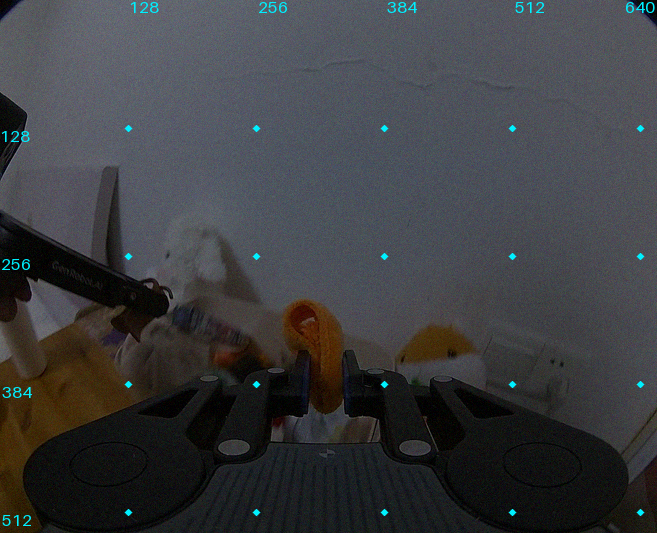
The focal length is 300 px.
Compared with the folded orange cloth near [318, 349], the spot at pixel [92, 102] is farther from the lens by 46 cm.
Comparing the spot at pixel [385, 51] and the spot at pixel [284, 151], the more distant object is the spot at pixel [284, 151].
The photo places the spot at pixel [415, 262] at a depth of 40 cm.
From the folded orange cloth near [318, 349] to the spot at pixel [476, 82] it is 37 cm.
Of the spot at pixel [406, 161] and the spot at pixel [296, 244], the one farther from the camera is the spot at pixel [296, 244].
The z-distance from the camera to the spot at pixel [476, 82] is 28 cm.
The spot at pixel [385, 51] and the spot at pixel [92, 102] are 86 cm apart.
